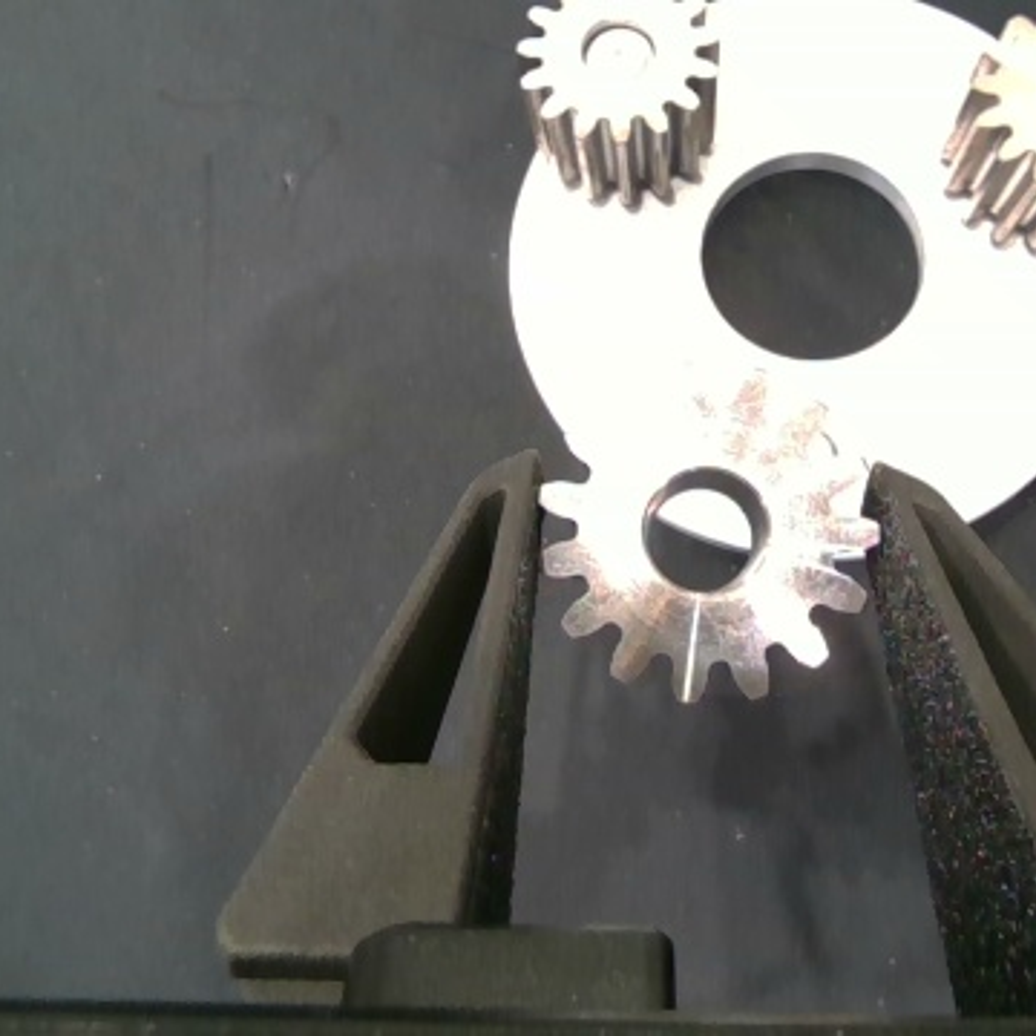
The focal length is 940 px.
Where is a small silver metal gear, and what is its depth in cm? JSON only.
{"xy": [749, 456], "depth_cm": 11.4}
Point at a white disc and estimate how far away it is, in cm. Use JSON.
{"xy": [959, 398], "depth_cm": 20.4}
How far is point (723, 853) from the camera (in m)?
0.200
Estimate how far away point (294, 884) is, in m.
0.067
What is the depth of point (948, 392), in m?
0.205
